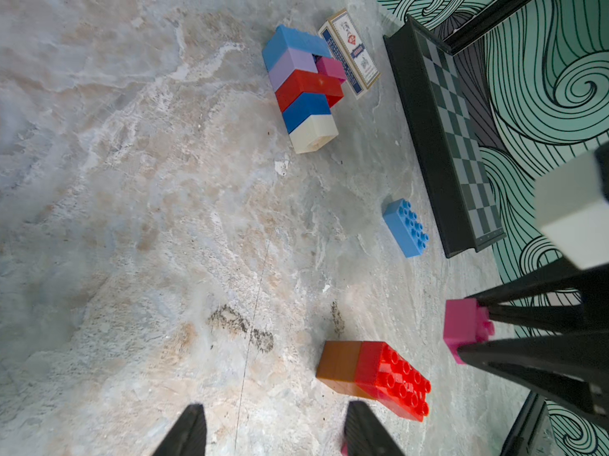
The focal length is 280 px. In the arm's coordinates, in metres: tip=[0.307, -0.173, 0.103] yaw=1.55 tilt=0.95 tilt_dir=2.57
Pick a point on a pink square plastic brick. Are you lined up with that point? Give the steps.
Pink square plastic brick: at (468, 324)
Spot straight below the gripper: (181, 385)
Error right in the picture ≈ 0.158 m
Error up in the picture ≈ 0.033 m
Picture right, in the arm's axes = (cos(yaw), sin(yaw)) = (cos(1.55), sin(1.55)) = (0.021, 1.000)
Picture up, in the arm's axes = (-sin(yaw), cos(yaw)) = (-1.000, 0.021)
Move = error right * picture right + error up * picture up = 0.158 * (0.021, 1.000) + 0.033 * (-1.000, 0.021) = (-0.030, 0.159) m
Goal = tip + move = (0.307, -0.173) + (-0.030, 0.159) = (0.277, -0.014) m
Length of the move = sqrt((-0.030)^2 + 0.159^2) = 0.162 m
Lined up (within 0.02 m)? 0.162 >= 0.02, so no
